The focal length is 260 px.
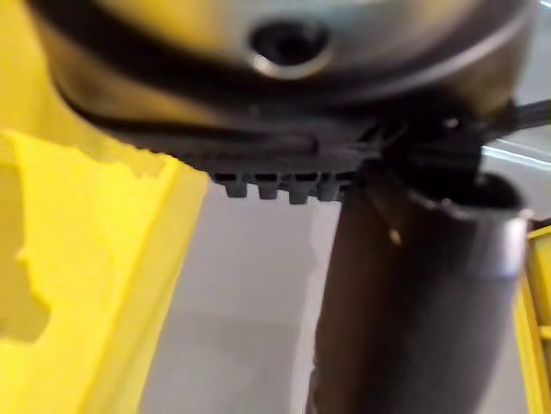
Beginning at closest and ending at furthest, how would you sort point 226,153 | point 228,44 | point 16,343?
point 228,44 → point 226,153 → point 16,343

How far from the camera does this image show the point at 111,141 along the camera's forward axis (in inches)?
5.69

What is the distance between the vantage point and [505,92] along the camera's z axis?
0.158ft

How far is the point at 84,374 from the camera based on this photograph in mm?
140

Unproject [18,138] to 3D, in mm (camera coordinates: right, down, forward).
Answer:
(-98, -30, 92)

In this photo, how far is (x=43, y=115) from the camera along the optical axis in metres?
0.097

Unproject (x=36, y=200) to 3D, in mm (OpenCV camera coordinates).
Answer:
(-106, -9, 108)

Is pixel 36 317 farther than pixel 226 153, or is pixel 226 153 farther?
pixel 36 317

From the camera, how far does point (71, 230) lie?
13.5 cm

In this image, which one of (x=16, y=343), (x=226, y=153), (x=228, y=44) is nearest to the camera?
(x=228, y=44)

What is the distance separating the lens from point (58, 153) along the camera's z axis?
0.107m

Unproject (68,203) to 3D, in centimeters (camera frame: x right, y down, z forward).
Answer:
(-10.8, -0.9, 12.7)

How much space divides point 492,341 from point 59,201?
0.164 meters

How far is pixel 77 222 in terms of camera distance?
13.8 cm

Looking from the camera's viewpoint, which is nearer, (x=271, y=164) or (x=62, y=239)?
(x=271, y=164)

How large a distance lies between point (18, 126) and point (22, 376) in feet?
0.339

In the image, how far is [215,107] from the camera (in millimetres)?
49

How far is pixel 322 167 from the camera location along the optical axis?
0.237 ft

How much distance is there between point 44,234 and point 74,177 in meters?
0.029

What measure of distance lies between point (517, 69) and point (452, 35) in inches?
0.73

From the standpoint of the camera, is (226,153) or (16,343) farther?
(16,343)

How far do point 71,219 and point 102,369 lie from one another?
98 millimetres
